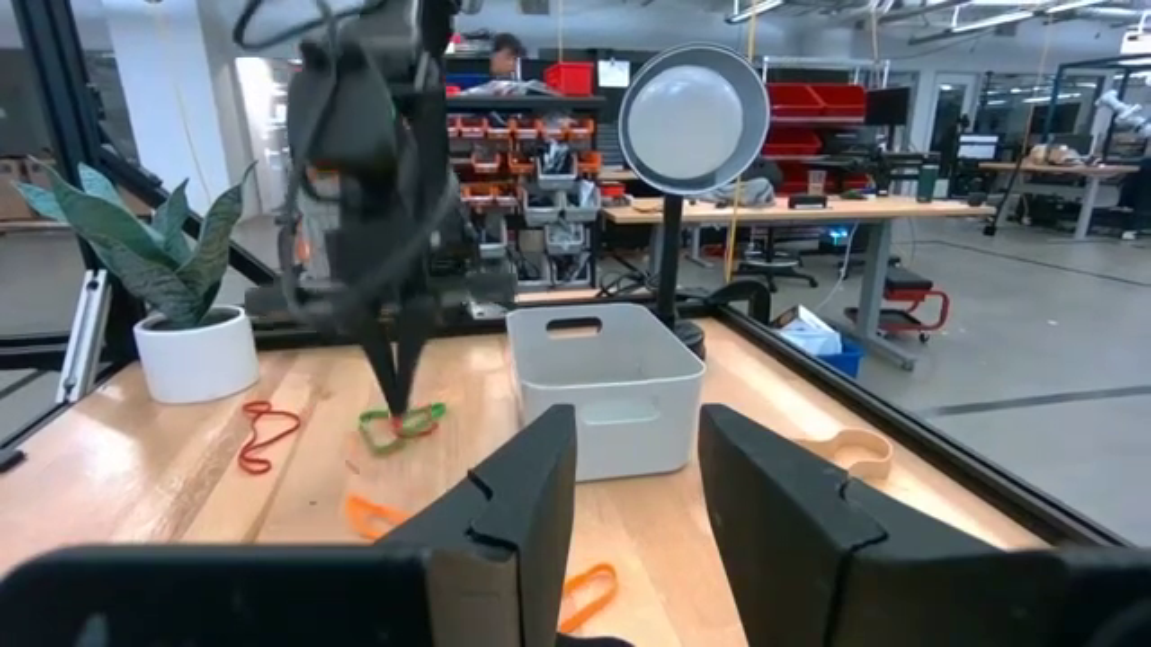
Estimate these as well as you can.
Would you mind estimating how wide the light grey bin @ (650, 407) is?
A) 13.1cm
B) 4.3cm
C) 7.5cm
A) 13.1cm
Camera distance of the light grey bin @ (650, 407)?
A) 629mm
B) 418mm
B) 418mm
